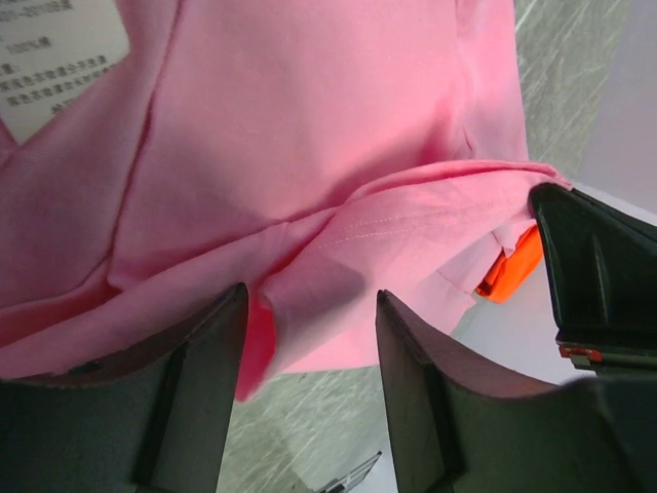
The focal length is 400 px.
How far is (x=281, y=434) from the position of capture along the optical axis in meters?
0.335

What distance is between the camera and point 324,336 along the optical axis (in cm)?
17.4

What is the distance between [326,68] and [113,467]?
0.435ft

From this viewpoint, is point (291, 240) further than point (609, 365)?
No

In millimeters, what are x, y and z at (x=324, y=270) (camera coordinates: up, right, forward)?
(-9, -1, 166)

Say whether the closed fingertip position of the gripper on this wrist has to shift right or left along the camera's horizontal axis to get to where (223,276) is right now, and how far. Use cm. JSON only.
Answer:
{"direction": "left", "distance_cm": 3.2}

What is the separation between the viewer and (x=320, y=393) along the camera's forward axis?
351 millimetres

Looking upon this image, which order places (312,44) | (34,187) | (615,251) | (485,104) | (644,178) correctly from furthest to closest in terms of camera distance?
(644,178)
(485,104)
(615,251)
(312,44)
(34,187)

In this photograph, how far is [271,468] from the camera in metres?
0.367

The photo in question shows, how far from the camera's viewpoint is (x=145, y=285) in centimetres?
12.5

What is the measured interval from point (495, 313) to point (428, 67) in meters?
0.741

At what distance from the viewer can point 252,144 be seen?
0.138 meters

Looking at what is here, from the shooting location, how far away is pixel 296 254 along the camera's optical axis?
177 millimetres

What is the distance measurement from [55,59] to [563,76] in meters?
0.419

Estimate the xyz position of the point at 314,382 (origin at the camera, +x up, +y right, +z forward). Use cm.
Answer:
(-10.8, -1.0, 32.5)

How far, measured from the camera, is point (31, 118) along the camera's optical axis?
0.287 ft

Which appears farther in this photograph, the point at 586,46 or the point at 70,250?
the point at 586,46

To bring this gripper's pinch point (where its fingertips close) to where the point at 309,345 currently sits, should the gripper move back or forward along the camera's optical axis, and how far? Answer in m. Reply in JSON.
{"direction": "forward", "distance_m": 0.021}

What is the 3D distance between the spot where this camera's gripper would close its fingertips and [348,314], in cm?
3.1

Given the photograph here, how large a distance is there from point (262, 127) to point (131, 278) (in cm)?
6.6

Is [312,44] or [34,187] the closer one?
[34,187]

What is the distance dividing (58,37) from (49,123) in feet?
0.061

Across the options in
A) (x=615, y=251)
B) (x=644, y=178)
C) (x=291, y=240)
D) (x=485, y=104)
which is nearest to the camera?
(x=291, y=240)

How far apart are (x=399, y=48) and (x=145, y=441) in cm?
16.5

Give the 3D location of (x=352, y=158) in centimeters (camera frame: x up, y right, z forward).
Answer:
(4.2, 1.2, 18.6)

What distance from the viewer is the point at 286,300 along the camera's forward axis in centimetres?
15.6

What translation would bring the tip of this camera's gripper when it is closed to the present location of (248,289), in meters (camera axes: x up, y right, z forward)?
(0.002, -0.025, 0.011)
